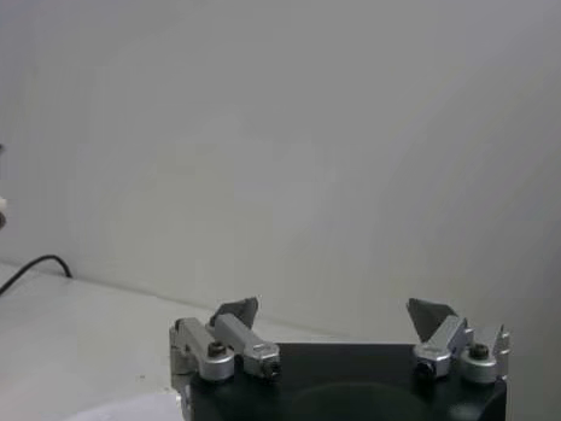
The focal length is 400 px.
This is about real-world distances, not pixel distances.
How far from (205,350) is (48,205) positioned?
2.070 ft

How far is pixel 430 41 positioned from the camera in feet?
1.645

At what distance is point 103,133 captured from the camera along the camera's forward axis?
63.3 centimetres

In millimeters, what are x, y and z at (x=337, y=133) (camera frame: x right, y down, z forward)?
(80, -108, 548)

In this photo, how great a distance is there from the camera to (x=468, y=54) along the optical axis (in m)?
0.493

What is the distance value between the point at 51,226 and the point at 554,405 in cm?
82.9

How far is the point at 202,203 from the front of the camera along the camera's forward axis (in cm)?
60.9

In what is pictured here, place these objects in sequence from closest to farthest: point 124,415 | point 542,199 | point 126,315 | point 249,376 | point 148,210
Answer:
point 249,376
point 124,415
point 542,199
point 126,315
point 148,210

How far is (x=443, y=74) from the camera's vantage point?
503 millimetres

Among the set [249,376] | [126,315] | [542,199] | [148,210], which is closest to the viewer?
[249,376]

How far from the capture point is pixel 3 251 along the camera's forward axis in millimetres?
705

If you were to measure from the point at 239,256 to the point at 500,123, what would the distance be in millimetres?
411

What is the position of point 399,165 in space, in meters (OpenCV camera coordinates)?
(0.166, -0.062, 0.534)

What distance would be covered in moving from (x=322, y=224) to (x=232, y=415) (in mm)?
458

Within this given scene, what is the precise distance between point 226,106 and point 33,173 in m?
0.344

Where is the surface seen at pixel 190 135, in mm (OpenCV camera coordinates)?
(-132, -111, 600)

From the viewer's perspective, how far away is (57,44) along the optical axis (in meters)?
0.631

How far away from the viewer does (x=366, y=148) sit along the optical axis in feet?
1.777

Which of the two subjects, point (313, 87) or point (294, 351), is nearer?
point (294, 351)

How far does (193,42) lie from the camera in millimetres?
580

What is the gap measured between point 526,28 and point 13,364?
0.708m

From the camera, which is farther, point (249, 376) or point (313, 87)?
point (313, 87)

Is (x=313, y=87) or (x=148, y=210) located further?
(x=148, y=210)
